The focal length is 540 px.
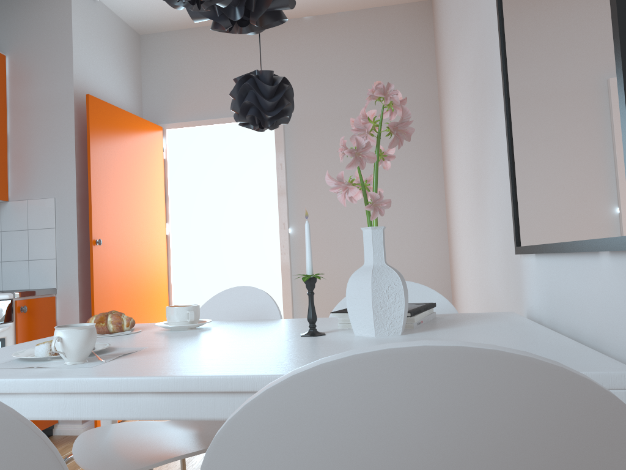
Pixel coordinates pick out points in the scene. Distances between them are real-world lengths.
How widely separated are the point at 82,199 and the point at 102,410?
8.88 feet

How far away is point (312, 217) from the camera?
3.93 meters

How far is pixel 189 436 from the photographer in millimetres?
1628

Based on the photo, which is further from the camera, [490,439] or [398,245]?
[398,245]

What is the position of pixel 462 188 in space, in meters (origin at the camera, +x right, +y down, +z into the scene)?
(0.84, -0.21, 2.76)

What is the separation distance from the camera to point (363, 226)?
3862 mm

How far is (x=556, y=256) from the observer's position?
118 cm

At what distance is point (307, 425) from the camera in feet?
1.51

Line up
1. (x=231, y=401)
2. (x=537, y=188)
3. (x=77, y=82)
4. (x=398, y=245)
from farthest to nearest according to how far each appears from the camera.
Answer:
(x=398, y=245), (x=77, y=82), (x=537, y=188), (x=231, y=401)

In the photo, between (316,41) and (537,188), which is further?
(316,41)

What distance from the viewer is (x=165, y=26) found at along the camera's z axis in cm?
414

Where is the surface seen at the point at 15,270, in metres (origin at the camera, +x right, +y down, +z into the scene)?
(-1.73, 0.26, 3.33)

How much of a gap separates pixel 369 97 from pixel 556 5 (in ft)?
1.33

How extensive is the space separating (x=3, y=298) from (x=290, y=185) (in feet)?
6.56

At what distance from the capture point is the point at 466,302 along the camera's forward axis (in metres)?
2.88

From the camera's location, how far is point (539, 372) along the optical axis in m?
0.43

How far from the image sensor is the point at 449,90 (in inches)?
121

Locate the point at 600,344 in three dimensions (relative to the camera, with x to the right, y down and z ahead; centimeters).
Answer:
(53, 20, 95)

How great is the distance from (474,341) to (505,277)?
2.60ft

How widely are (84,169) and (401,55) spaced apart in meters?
2.31

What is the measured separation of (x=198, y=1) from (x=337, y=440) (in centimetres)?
87

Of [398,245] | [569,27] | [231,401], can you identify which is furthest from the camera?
[398,245]

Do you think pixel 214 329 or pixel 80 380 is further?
pixel 214 329
